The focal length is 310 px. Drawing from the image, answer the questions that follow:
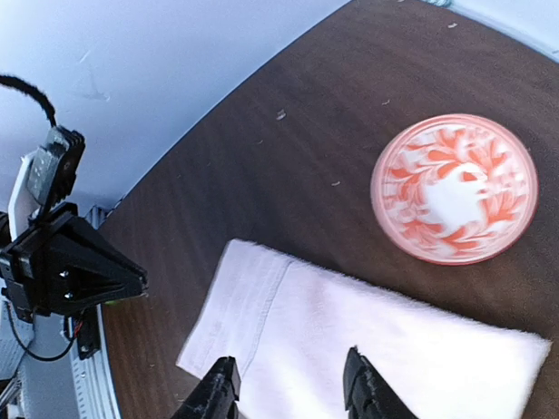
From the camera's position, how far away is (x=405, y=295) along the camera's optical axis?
0.221m

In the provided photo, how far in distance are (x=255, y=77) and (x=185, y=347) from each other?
39.3cm

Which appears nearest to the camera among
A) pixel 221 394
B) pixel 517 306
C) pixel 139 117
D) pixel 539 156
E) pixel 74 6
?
pixel 221 394

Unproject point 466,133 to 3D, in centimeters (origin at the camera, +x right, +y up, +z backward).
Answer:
(14.2, 5.8, -19.9)

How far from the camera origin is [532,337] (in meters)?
0.145

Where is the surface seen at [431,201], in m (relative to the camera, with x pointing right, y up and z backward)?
(0.120, 0.006, -0.223)

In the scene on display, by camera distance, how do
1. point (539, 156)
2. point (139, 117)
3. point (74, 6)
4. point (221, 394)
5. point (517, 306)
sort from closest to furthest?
point (221, 394) < point (517, 306) < point (539, 156) < point (74, 6) < point (139, 117)

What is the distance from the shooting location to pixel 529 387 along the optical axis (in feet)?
0.438

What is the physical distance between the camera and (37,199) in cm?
17.0

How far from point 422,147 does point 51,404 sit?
2.452 feet

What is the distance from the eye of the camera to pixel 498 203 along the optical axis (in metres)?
0.190

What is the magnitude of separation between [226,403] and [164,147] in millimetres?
559

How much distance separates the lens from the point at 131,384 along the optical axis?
0.329 metres

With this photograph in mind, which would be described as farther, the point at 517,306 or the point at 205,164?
the point at 205,164

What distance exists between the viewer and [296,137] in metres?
0.351

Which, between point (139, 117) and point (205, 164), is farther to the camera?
point (139, 117)

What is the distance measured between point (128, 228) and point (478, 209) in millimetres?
481

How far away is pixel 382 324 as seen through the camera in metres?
0.217

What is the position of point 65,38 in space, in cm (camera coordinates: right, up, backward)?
(-33.4, 26.3, -34.6)

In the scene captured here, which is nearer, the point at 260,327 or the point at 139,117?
the point at 260,327

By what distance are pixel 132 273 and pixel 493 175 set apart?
0.287 m

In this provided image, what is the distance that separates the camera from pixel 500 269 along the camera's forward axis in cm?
18.8

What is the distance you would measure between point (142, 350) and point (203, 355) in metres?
0.112
